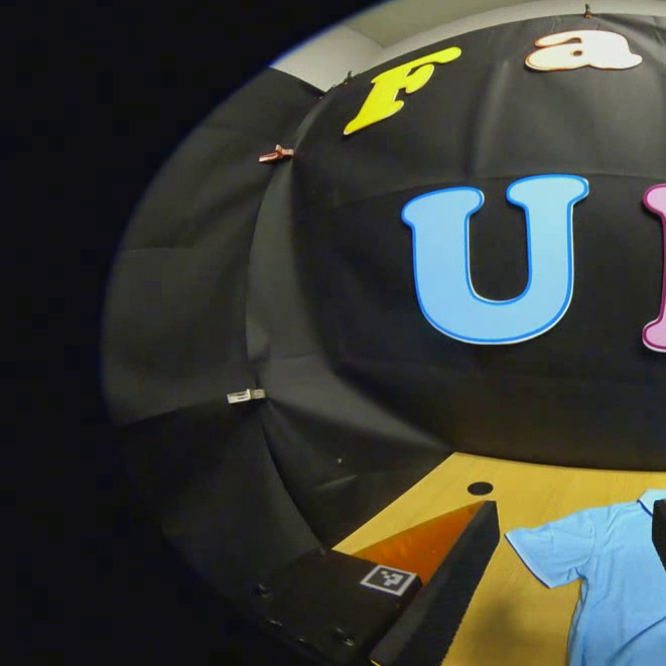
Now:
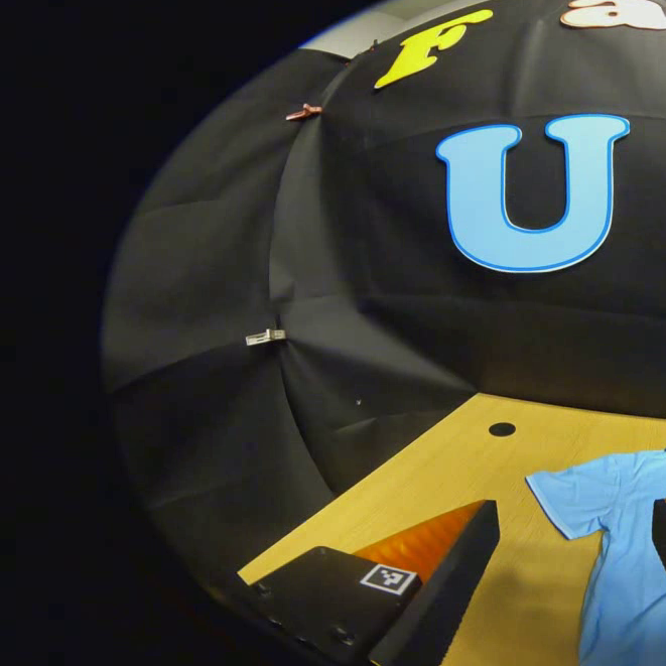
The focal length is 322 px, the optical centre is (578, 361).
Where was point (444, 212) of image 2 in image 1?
[412, 280]
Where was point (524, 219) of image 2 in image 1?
[489, 289]
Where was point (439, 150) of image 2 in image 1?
[405, 214]
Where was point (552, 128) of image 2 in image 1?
[513, 192]
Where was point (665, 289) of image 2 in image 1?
[627, 354]
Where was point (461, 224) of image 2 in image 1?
[429, 294]
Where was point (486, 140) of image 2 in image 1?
[449, 204]
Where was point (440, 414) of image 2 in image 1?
[420, 473]
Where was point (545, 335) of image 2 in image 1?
[515, 398]
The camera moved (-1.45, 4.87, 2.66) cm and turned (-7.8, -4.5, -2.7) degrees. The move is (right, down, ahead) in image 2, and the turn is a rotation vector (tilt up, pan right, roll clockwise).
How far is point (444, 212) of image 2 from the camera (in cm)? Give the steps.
Match in image 1: (412, 280)
Lens distortion: too large to triangulate
Depth by eye: about 47.9 cm
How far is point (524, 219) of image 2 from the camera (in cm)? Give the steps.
Match in image 1: (489, 289)
Lens distortion: too large to triangulate
Depth by eye: about 46.4 cm
